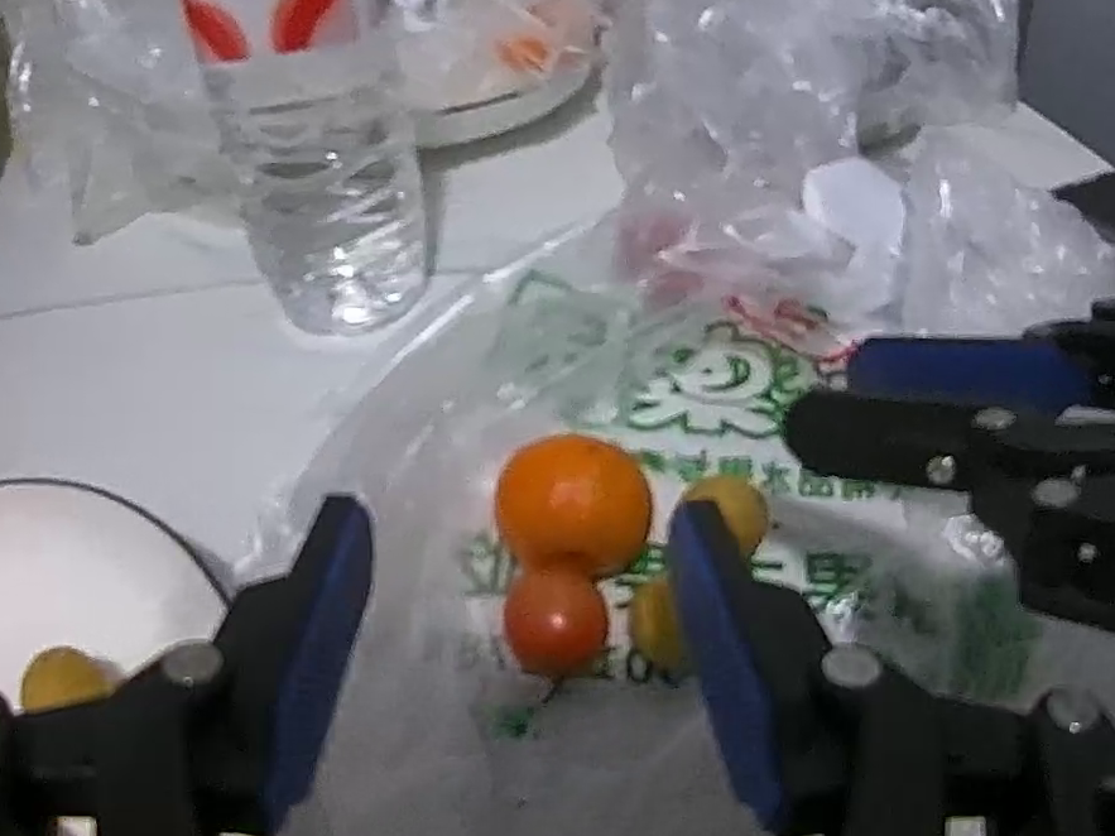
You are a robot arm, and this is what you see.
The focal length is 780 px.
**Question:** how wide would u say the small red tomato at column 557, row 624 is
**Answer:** ~2.4cm

